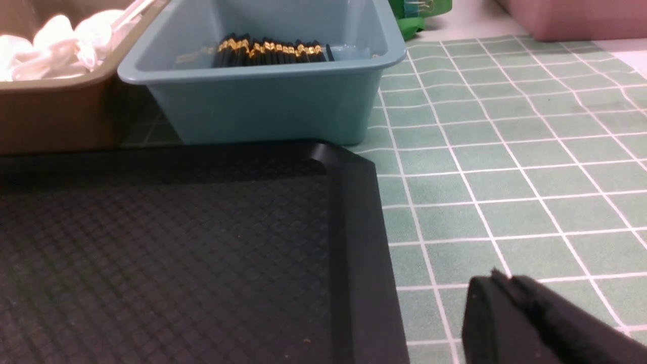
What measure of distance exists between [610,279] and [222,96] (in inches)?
12.14

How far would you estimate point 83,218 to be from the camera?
36.0cm

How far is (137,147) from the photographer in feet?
1.39

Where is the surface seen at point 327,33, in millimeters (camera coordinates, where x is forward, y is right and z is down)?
(598, -7, -205)

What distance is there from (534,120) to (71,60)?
0.45 m

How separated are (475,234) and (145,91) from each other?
0.36 metres

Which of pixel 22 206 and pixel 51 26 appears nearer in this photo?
pixel 22 206

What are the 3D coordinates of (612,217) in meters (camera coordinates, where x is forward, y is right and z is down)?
(0.338, 0.205, 0.020)

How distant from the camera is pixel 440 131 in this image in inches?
17.50

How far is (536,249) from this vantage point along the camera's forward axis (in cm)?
31.8

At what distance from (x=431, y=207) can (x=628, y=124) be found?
0.23 meters

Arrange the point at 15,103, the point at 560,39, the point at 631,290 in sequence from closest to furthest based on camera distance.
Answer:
the point at 631,290 → the point at 15,103 → the point at 560,39

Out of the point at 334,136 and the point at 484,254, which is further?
the point at 334,136

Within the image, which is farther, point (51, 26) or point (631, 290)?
point (51, 26)

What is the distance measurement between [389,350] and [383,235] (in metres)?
0.08

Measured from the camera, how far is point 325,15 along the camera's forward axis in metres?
0.59

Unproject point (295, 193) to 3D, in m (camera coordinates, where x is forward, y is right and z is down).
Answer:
(0.369, -0.030, 0.003)

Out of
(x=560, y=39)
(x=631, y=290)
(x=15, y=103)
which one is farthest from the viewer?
(x=560, y=39)

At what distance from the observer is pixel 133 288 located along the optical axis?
0.985 ft

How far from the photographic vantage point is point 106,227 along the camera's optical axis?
1.147 ft

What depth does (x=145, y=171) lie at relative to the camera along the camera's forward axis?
0.40m

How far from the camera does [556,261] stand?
0.31m

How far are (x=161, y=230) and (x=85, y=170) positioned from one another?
12.2 centimetres
